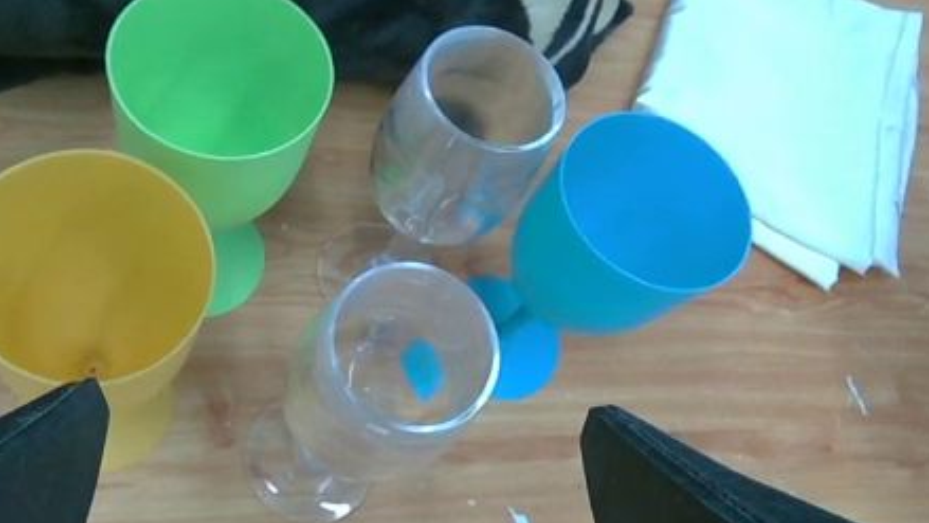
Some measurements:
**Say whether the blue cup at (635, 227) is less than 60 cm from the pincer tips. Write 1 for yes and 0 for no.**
1

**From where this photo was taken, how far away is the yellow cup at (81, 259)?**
33.0 cm

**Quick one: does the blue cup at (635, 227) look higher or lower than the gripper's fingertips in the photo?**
Higher

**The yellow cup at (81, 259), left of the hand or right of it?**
Left

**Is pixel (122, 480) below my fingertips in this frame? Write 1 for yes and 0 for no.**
1

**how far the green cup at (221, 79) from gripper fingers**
25.3 cm

